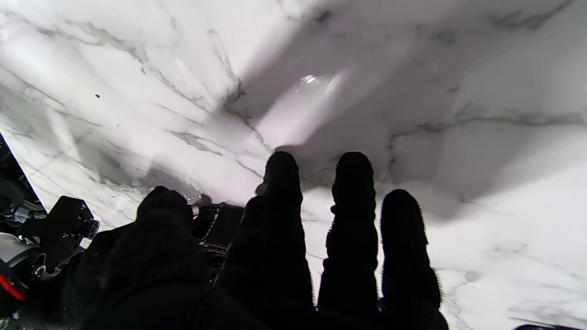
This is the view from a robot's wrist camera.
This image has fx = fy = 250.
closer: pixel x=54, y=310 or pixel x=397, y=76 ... Pixel x=397, y=76
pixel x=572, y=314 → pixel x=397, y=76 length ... 19 cm
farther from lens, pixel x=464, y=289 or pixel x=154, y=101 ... Pixel x=464, y=289
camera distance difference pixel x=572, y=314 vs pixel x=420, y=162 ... 4 cm
